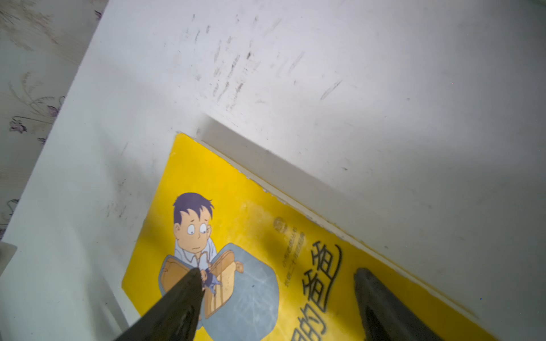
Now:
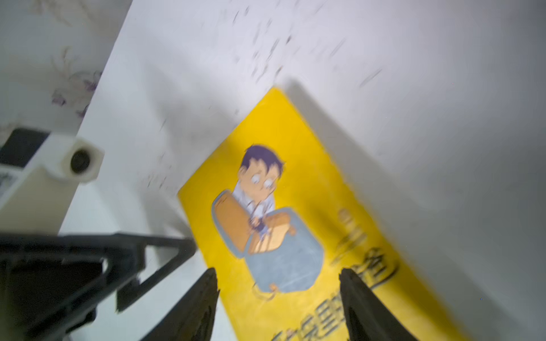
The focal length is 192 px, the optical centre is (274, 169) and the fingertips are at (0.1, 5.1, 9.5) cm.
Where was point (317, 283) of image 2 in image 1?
[280, 314]
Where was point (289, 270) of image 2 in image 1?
[249, 315]
